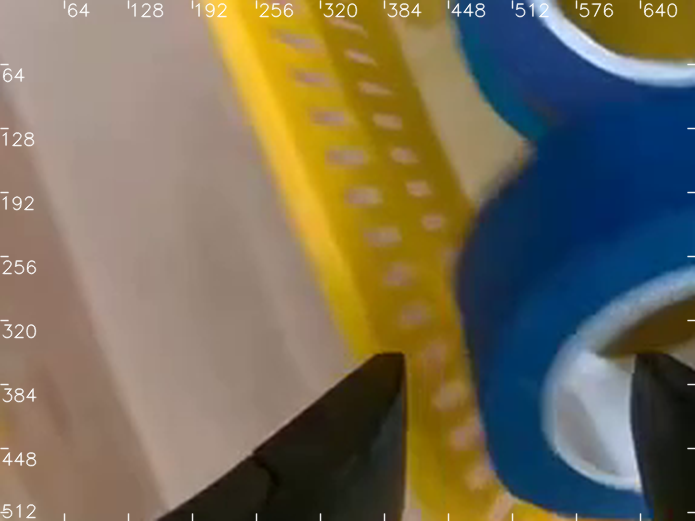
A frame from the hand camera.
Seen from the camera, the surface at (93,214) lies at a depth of 8 in.
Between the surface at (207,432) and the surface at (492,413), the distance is 4 in.
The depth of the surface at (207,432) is 7 in.
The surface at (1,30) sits 8 in from the camera.
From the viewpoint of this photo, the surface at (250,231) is 7 in away.
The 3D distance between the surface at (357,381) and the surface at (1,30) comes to 6 in.
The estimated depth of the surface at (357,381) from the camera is 4 in.
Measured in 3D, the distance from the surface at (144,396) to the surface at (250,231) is 2 in.
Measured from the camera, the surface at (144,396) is 8 in away.
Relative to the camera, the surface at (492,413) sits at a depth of 4 in.
